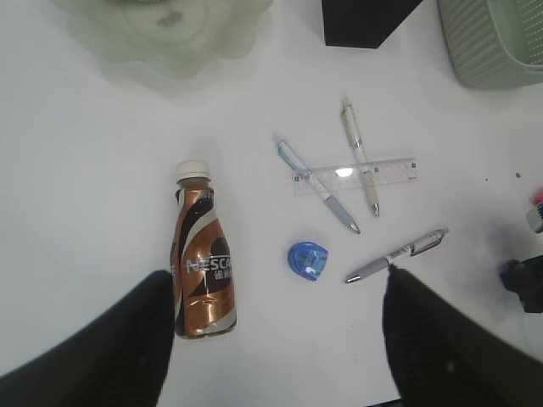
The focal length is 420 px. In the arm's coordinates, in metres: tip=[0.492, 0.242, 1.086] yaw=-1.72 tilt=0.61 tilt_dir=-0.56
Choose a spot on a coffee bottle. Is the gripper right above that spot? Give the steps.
Coffee bottle: pixel (202, 255)
Going straight down, the gripper lands at: (195, 276)
Offset right in the image ~ 0.005 m
Offset up in the image ~ 0.018 m
Image right, in the arm's axes = (cos(yaw), sin(yaw)) = (cos(-1.72), sin(-1.72)) = (-0.149, -0.989)
Image up, in the arm's axes = (-sin(yaw), cos(yaw)) = (0.989, -0.149)
Move = offset right * image right + offset up * image up = 0.005 * (-0.149, -0.989) + 0.018 * (0.989, -0.149) = (0.017, -0.008) m
New position = tip + move = (0.492, 0.242) + (0.017, -0.008) = (0.509, 0.234) m
Distance to move = sqrt(0.017**2 + (-0.008)**2) = 0.019 m
Lined up (within 0.02 m)? 0.019 < 0.02, so yes
